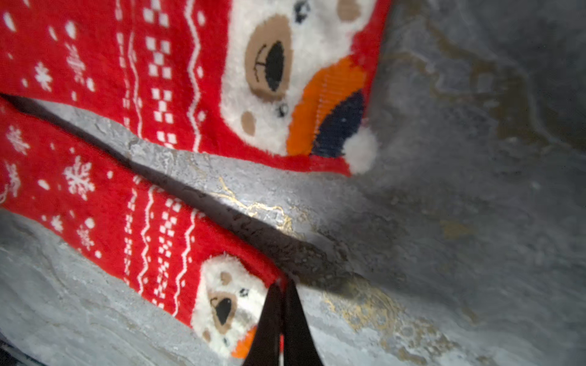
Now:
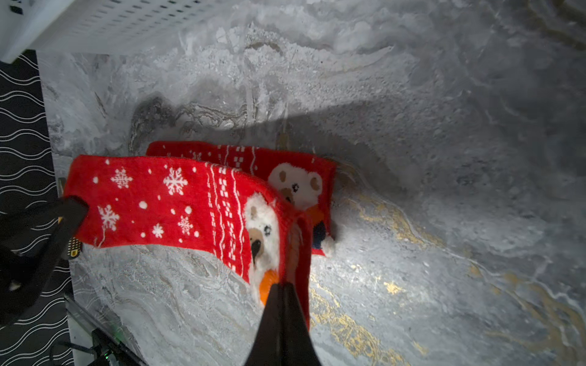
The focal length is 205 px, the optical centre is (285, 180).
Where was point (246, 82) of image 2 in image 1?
out of view
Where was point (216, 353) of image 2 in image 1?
[125, 330]
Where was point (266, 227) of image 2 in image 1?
moved
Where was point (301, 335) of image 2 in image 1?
on the gripper
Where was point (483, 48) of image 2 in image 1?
out of view
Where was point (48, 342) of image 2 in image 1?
out of view
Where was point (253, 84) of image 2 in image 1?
out of view
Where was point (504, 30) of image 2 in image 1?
out of view
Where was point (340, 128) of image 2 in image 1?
out of view
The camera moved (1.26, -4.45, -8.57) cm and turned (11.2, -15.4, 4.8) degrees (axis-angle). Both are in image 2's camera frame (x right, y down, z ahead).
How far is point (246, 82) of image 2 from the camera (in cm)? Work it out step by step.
In image 1: out of view, so can't triangulate
Depth ≈ 18.2 cm
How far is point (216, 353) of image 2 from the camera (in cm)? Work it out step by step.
In image 1: (125, 330)
Lens distortion: small, but non-square pixels can throw off triangulation
Depth ≈ 24.8 cm
